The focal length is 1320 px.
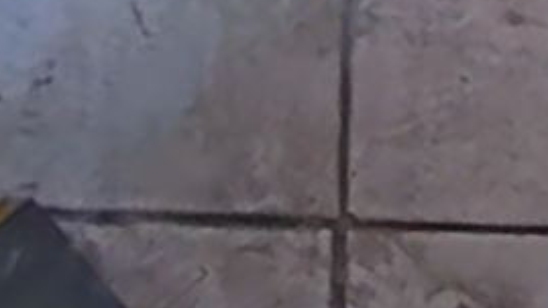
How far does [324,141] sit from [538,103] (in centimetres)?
10.3

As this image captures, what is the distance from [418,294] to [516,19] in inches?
5.60

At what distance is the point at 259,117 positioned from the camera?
62.7cm

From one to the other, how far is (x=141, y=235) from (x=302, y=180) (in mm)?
79

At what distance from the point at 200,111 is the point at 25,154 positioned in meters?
0.084

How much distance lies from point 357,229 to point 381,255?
0.017 metres

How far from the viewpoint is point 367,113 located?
2.046 feet

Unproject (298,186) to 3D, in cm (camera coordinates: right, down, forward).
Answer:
(1.1, 1.5, 61.6)

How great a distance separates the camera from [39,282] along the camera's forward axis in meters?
0.609

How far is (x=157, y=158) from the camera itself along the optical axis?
0.624 m

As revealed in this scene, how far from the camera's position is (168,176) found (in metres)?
0.622

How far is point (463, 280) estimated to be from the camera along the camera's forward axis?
59.9 centimetres

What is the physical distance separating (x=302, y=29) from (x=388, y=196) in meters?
0.092

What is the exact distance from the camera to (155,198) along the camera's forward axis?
619mm

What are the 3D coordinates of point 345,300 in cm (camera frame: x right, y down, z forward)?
(3.3, 6.7, 60.0)

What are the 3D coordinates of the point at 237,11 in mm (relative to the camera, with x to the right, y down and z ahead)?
(-18, -69, 640)

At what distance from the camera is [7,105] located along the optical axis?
63.3 cm

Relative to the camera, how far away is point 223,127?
2.057 feet
